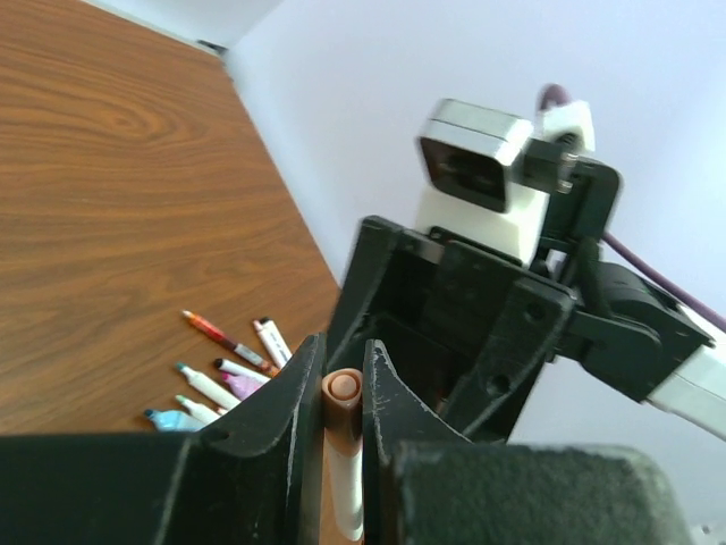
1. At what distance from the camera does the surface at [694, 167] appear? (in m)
0.535 meters
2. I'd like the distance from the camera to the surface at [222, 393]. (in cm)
38.6 centimeters
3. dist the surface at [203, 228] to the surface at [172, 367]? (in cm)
16.8 centimeters
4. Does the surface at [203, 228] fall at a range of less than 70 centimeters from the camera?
yes
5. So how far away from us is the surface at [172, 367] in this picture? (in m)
0.366 meters
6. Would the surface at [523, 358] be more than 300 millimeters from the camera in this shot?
no
